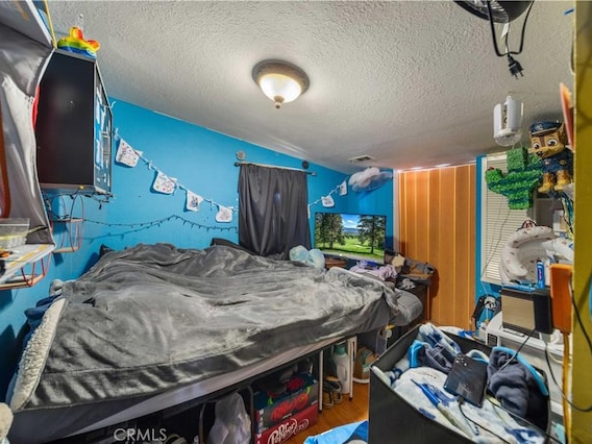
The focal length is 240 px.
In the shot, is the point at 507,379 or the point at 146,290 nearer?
the point at 507,379

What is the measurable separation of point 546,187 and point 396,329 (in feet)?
5.19

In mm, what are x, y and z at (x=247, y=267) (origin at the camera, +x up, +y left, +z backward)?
(-437, 458, -2331)

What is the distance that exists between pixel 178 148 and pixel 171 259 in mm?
1199

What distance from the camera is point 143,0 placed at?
3.79 ft

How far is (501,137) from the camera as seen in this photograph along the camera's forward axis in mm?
1126

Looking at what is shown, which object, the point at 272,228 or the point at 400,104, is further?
the point at 272,228

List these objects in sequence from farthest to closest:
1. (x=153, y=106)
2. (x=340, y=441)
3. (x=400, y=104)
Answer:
(x=153, y=106), (x=400, y=104), (x=340, y=441)

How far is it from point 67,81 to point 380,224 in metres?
2.73

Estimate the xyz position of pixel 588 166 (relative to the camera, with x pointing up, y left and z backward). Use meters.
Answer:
(0.10, -0.55, -0.42)

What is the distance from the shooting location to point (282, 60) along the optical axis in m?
1.41

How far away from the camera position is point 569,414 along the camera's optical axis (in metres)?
0.46

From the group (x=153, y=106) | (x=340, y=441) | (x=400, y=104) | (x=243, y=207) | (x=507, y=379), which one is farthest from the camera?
(x=243, y=207)

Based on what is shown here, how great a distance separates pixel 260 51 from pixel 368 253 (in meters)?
2.34

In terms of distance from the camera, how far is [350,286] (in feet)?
6.08

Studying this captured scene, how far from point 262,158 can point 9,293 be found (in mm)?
2479

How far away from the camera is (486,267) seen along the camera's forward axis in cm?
237

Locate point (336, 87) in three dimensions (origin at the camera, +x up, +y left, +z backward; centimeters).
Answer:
(89, -27, -156)

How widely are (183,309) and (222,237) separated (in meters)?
1.65

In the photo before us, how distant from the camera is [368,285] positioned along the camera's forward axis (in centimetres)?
181

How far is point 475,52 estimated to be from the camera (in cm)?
107

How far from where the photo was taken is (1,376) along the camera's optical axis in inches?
37.9

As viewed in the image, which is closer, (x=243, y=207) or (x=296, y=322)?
(x=296, y=322)
